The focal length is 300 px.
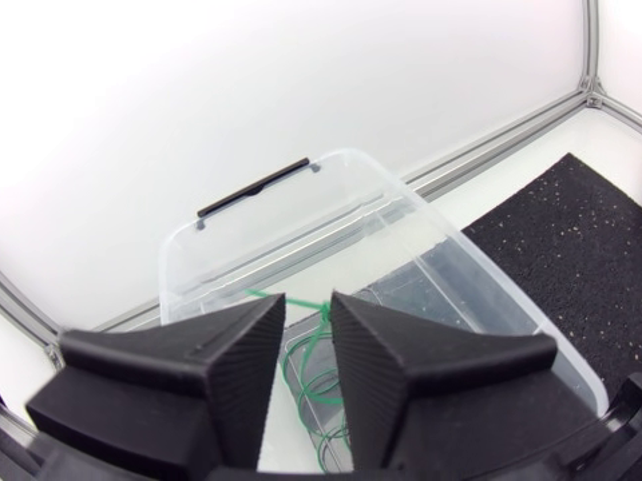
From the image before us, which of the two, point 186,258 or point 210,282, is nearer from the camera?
point 186,258

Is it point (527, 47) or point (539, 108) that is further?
point (539, 108)

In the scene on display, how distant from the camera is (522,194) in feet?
1.28

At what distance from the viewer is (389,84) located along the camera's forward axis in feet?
1.15

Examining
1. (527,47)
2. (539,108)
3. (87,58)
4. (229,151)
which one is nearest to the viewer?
(87,58)

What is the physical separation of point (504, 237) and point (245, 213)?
1.072ft

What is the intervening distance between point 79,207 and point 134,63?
187mm

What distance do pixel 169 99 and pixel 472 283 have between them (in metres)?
0.32

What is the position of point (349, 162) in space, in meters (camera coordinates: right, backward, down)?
(0.025, -0.249, -0.066)

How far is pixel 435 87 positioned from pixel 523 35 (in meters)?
0.26

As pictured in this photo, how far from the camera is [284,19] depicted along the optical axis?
25.6 centimetres

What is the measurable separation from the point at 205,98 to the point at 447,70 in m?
0.34

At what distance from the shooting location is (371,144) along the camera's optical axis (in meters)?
0.40

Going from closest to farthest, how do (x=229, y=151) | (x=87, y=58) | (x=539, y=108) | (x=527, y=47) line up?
1. (x=87, y=58)
2. (x=229, y=151)
3. (x=527, y=47)
4. (x=539, y=108)

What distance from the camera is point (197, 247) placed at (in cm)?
25.1

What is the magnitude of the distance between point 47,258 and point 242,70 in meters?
0.37

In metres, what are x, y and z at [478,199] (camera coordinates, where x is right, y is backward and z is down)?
(0.246, -0.425, -0.060)

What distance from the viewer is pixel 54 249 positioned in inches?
11.54

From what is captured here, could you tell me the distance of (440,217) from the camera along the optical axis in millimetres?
177

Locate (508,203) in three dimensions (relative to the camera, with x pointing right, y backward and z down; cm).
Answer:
(28.0, -38.6, -4.9)

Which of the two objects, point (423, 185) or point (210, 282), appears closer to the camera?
point (210, 282)

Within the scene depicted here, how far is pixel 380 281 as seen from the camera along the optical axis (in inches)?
14.28

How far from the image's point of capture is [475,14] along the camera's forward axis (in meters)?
0.32
